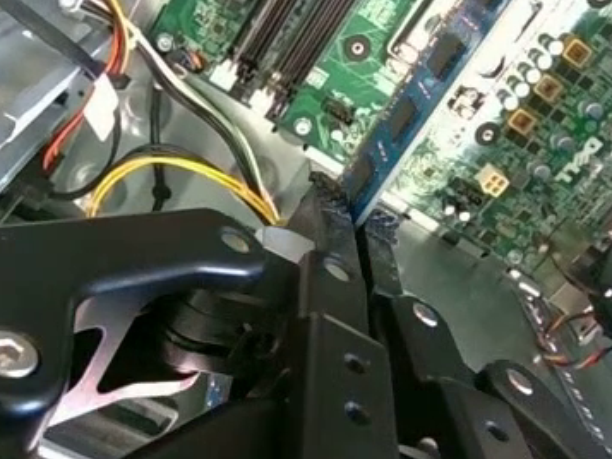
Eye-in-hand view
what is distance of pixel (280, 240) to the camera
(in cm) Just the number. 13.7
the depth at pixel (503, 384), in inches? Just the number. 4.4
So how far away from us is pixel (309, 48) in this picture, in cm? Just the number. 30.3
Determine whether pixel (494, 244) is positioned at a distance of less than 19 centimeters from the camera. No
